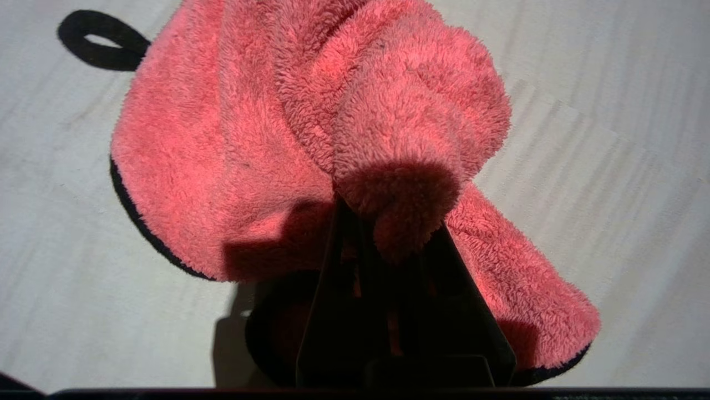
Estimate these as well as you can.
If I'm looking through this camera, how far away is the pink cloth near 266,139, in inches?

5.0

am i right that pixel 647,183 is further from camera than pixel 219,183

Yes

distance from camera to pixel 295,188, in inches?

5.1

How do pixel 94,50 and pixel 484,319 compare, which is closer to the camera?

pixel 484,319

Camera-to-pixel 223,353 range, in inches?

5.5

